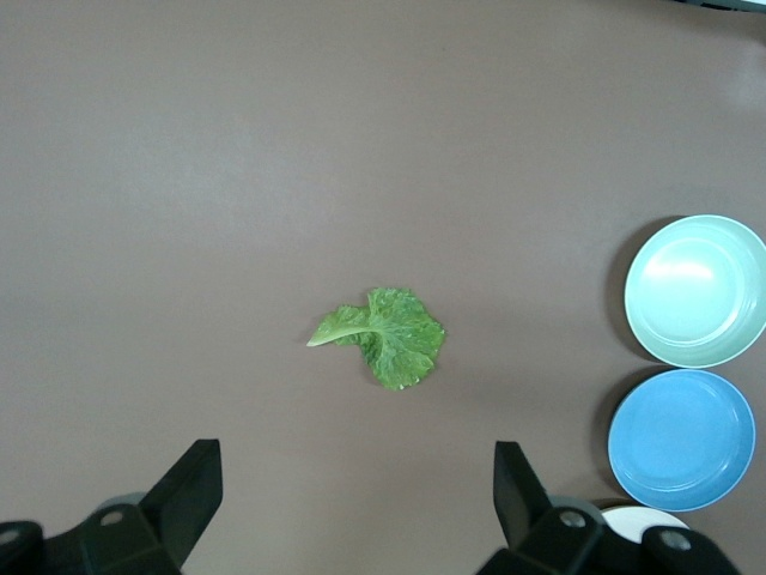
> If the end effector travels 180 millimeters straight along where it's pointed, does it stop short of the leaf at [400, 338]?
Yes
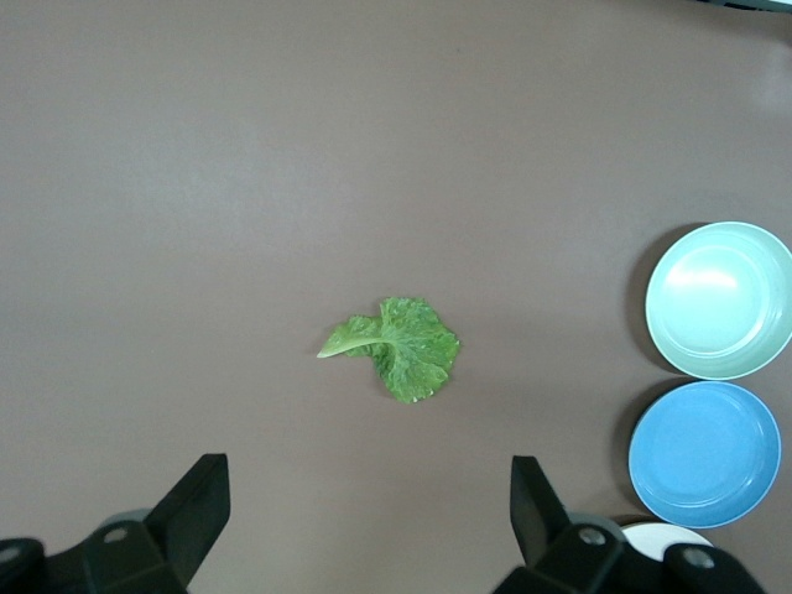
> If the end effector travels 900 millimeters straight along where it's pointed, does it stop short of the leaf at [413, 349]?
No
